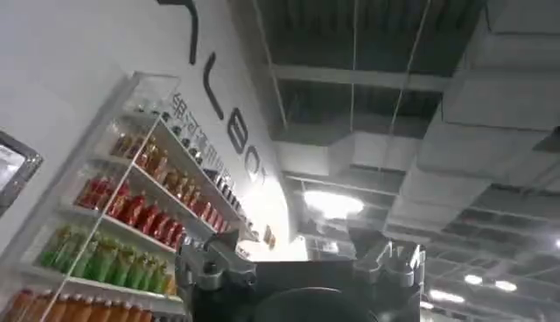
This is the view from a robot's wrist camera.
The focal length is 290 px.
Q1. depth from camera for the surface at column 237, row 164
A: 4.0 m
B: 2.6 m
C: 6.1 m
D: 1.7 m
A1. A

Q2. At what distance from the camera does the surface at column 72, row 136 appear?
A: 1.0 m
B: 0.6 m
C: 1.6 m
D: 0.4 m
A2. C

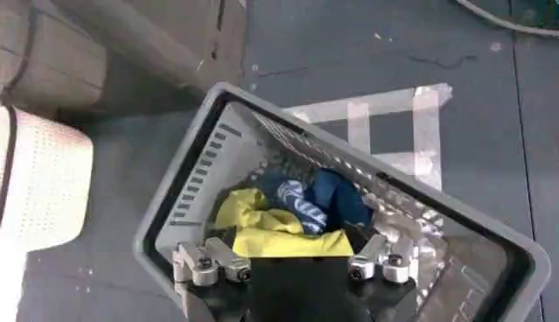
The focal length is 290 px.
Q3. depth from camera for the surface at column 509, row 105
A: 0.5 m
B: 0.7 m
A3. A

Q4. At what distance from the camera does the surface at column 463, row 143 appear (m)? Roughly is fine.
A4. 0.5 m

